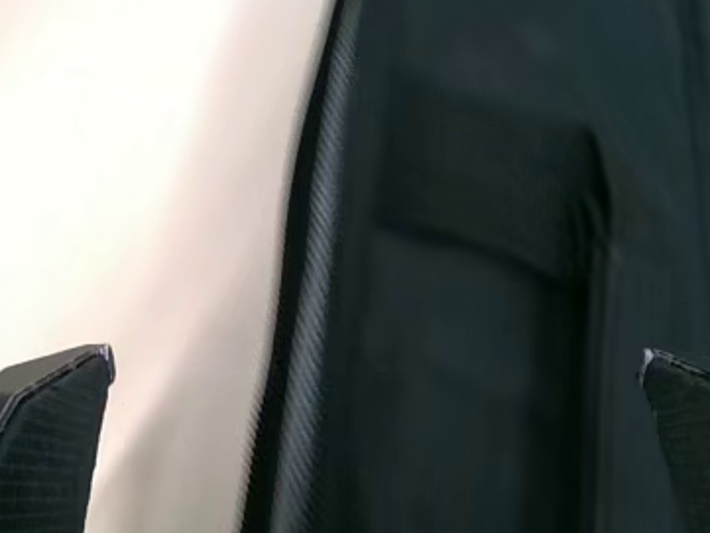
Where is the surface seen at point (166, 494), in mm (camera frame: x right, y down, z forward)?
(-33, 40, 133)

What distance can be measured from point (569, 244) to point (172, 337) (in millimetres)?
82

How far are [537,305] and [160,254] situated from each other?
0.077 metres

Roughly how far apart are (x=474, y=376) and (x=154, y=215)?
74 millimetres

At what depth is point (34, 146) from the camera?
0.538 feet

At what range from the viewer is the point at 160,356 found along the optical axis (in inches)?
5.80

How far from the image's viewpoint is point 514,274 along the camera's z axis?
5.96 inches

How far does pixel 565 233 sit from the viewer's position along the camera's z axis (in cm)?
16.0

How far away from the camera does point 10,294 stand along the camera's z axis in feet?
0.483

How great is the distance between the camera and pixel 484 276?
0.493 feet

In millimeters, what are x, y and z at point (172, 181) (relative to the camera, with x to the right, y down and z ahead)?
(-40, -18, 168)

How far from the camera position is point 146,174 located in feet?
0.550

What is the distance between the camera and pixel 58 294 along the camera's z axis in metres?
0.150

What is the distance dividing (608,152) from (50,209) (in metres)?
0.121

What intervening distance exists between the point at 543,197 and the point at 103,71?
0.103 meters

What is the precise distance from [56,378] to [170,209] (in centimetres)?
8.7

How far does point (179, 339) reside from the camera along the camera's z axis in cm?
15.0

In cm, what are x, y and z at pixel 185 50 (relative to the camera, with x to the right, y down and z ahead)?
(-4.1, -5.2, 18.6)
